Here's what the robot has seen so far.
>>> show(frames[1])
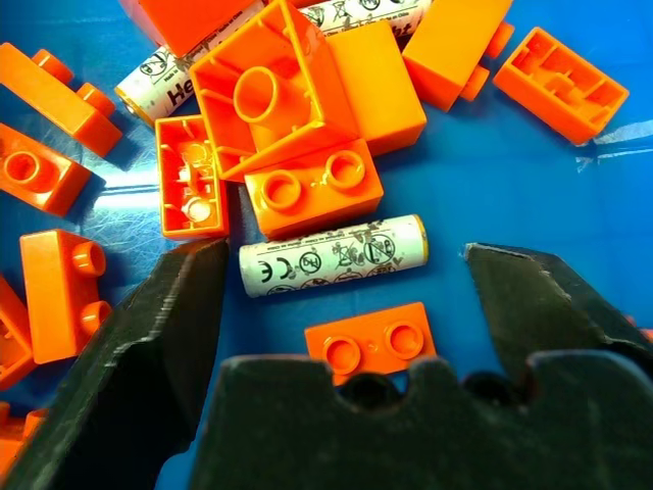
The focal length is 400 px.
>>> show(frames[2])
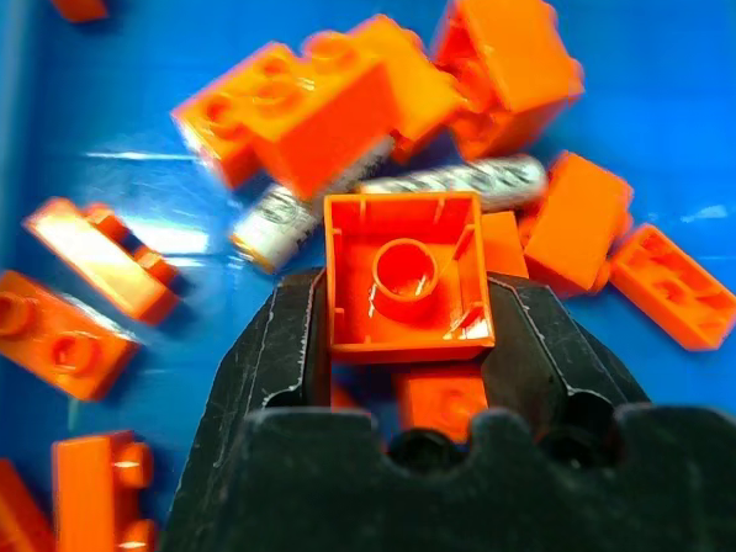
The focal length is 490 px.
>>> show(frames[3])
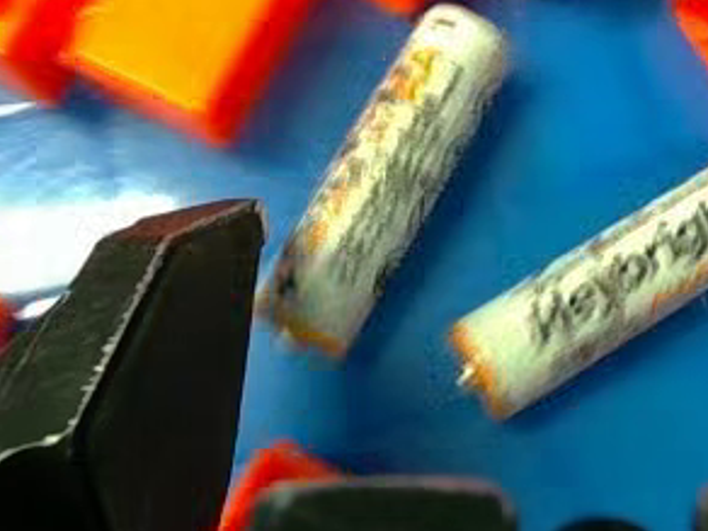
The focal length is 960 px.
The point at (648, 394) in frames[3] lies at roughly 12.8 centimetres from the camera.
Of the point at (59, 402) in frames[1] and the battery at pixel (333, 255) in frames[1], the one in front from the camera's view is the point at (59, 402) in frames[1].
